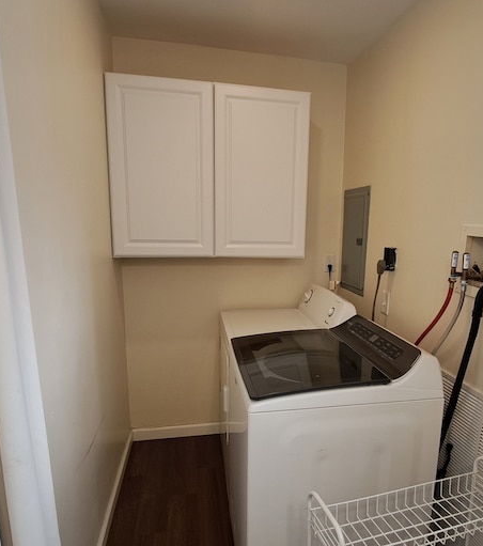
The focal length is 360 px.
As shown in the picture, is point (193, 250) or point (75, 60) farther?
point (193, 250)

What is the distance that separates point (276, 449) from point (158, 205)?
55.5 inches

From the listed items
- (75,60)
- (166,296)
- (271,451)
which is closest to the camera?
(271,451)

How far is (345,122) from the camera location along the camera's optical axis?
2518mm

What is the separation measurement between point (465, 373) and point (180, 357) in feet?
5.63

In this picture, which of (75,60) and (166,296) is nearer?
(75,60)

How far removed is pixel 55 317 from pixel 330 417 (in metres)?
0.99

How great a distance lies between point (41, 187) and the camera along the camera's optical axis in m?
1.09

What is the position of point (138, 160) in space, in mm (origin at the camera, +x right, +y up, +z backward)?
(-560, 596, -1986)

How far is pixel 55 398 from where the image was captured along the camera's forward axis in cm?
111

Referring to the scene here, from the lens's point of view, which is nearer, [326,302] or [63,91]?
[63,91]

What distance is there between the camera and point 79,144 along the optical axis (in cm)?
150

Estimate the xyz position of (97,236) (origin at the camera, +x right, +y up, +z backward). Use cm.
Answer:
(-69, 17, -174)

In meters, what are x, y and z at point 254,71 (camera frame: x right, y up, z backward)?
(0.08, 1.26, -2.37)

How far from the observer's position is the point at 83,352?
1.44m

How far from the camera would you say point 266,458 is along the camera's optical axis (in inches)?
46.8

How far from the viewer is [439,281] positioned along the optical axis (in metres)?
1.59

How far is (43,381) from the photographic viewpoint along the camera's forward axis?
102cm

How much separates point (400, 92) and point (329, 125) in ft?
2.13

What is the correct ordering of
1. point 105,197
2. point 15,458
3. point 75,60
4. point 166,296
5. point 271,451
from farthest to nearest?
point 166,296 → point 105,197 → point 75,60 → point 271,451 → point 15,458

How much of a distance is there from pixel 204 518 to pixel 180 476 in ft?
1.25

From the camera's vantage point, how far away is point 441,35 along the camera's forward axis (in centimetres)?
161

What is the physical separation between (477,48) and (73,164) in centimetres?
157
